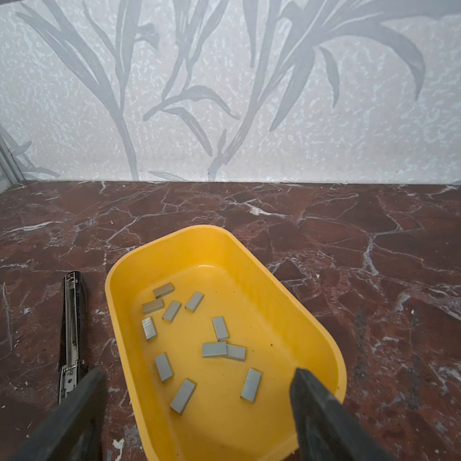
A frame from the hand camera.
Question: Moving the black stapler away from the photo's centre by pushing: which side is the pusher on, right or left?
Answer: Right

Question: If this photo were printed mirror-reversed across a two-page spread, which page would the black stapler be on, right or left?
Answer: Right

